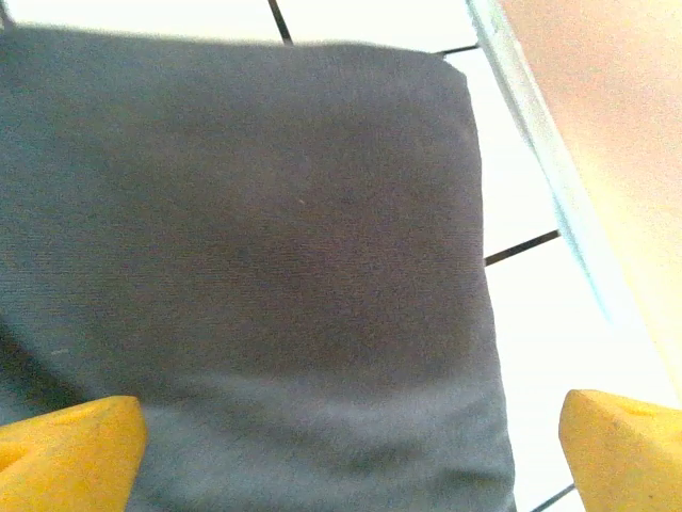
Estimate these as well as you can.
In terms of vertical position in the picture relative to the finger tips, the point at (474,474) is further down.
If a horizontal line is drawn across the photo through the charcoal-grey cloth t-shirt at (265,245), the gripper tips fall below it.
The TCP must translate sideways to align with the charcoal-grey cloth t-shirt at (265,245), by 3.1 centimetres to the left.
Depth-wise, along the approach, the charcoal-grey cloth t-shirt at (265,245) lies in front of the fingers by 7.8 centimetres.
